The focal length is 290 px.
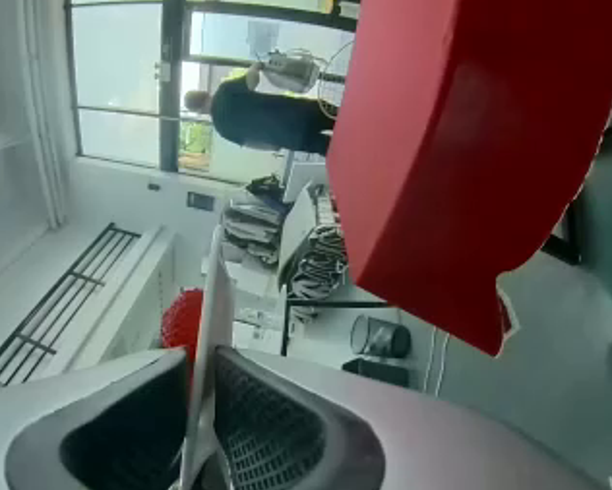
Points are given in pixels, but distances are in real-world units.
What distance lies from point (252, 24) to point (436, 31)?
3615 mm

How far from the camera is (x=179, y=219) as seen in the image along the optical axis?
4318 mm

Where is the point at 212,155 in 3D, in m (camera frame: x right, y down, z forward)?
(-1.343, -1.325, 4.046)

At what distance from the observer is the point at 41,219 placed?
3793 millimetres

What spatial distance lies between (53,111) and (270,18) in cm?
348.4

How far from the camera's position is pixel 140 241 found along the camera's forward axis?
157.86 inches

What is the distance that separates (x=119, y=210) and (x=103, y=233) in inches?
19.41

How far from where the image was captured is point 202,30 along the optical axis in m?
2.993

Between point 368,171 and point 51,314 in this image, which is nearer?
point 368,171

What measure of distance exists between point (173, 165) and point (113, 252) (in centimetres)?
173.6

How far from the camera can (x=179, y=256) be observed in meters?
4.758

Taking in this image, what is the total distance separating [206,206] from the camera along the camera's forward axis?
4.191 m

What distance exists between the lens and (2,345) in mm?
2160

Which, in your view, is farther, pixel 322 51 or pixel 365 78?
pixel 322 51

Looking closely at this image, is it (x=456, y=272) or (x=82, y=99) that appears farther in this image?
(x=82, y=99)

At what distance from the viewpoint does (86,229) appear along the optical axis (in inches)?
161.22

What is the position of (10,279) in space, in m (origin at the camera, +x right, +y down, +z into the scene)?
(-4.170, 0.675, 2.842)
